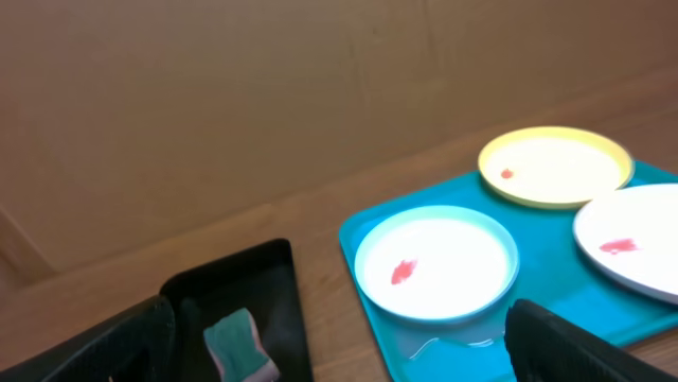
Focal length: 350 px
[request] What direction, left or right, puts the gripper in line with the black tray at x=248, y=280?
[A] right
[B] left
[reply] [B] left
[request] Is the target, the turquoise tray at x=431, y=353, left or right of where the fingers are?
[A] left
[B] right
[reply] [B] right
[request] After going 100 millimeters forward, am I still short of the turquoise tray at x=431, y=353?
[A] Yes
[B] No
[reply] [A] Yes
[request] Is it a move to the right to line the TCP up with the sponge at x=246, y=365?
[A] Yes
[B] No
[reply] [B] No
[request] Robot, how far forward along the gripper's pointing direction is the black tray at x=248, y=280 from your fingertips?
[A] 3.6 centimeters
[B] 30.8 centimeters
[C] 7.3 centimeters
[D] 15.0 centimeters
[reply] [B] 30.8 centimeters
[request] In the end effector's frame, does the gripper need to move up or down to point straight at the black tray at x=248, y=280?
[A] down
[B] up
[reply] [A] down
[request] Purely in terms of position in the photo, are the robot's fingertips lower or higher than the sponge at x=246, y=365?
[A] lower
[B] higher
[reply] [B] higher
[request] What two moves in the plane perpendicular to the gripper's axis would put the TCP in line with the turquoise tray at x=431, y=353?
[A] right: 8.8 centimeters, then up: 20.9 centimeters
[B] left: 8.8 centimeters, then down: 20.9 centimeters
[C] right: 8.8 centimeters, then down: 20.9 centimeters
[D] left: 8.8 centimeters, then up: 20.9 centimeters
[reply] [C] right: 8.8 centimeters, then down: 20.9 centimeters
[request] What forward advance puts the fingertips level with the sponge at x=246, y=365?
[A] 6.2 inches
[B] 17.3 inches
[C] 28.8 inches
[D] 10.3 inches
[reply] [A] 6.2 inches
